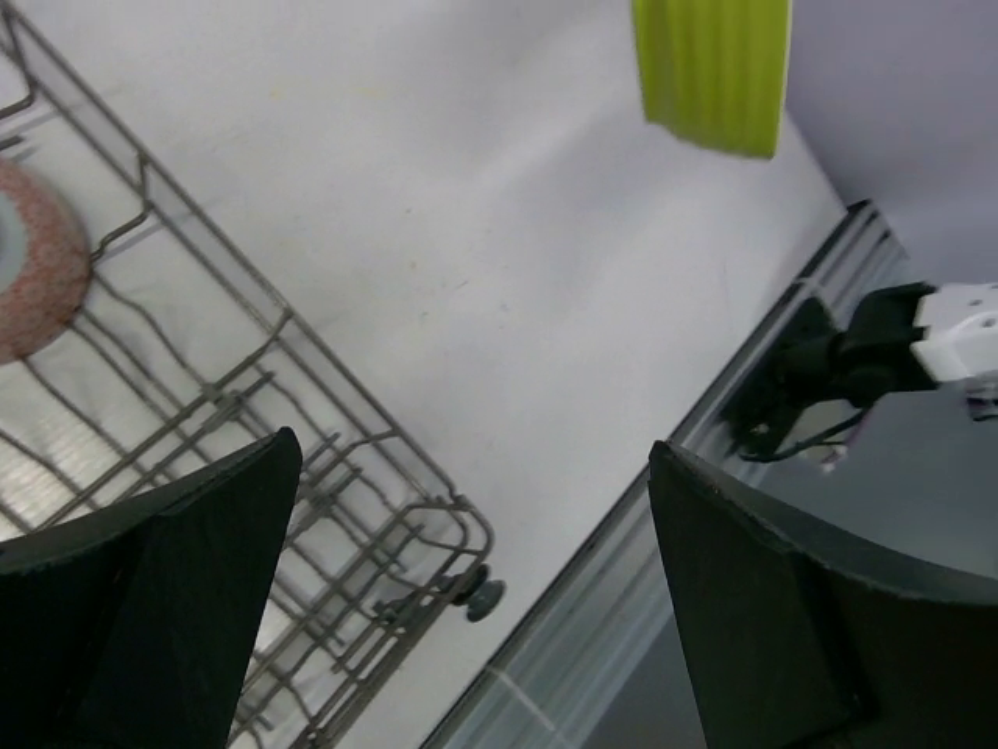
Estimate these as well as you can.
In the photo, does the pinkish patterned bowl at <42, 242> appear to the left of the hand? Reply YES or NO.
YES
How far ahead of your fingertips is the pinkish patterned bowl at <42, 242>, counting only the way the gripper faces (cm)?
16.1 cm
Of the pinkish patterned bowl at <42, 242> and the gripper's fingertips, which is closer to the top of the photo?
the pinkish patterned bowl at <42, 242>
